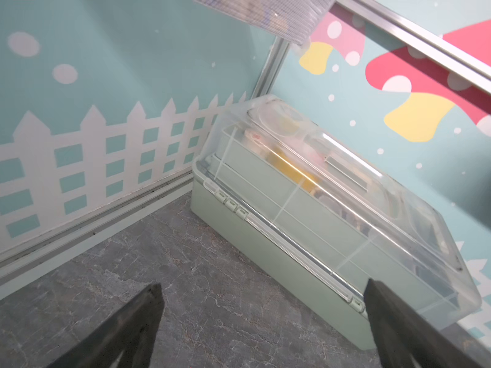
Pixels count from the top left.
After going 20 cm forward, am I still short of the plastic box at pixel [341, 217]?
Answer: no
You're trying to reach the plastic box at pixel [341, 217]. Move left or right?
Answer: For the plastic box at pixel [341, 217], it's right.
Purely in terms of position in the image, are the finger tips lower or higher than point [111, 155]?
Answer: In the image, the finger tips appear lower than point [111, 155].
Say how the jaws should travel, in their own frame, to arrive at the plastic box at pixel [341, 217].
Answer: Shift 9.8 cm right, 6.9 cm down and 14.6 cm forward.
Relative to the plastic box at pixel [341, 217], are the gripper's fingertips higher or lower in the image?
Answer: The gripper's fingertips are lower in the image.
